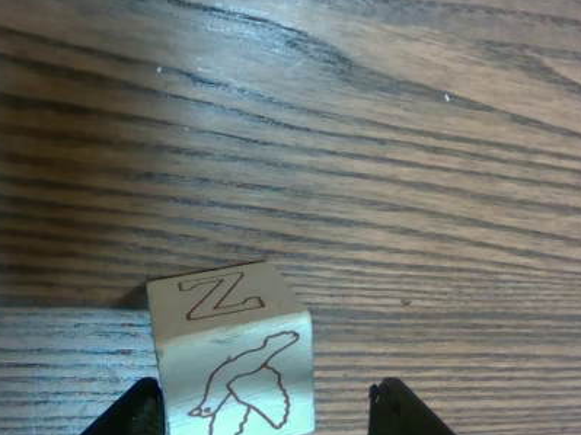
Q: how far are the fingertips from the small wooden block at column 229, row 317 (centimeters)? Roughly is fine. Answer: 2 cm
